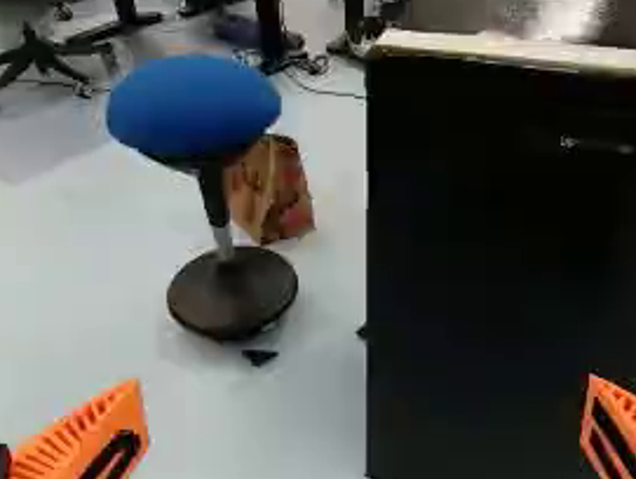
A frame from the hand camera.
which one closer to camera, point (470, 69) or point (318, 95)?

Point (470, 69).

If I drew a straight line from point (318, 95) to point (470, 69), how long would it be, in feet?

6.4 feet.

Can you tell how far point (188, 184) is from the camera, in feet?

6.2 feet.

